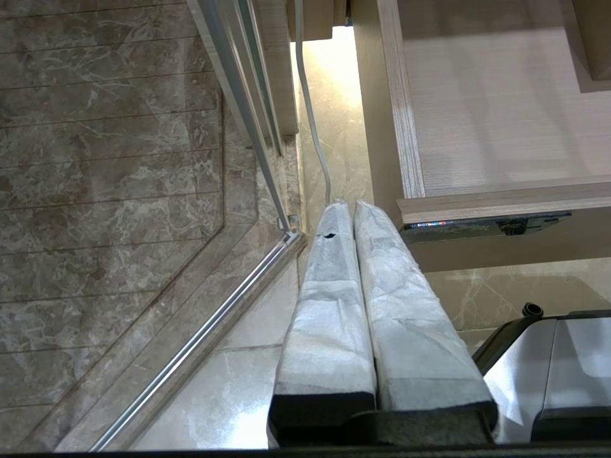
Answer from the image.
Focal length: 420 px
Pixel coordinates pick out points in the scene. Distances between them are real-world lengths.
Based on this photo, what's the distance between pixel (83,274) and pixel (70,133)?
24.8cm

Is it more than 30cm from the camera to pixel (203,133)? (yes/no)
Yes

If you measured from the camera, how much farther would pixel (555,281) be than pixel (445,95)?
18.5cm

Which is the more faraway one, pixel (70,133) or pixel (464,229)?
Pixel (70,133)

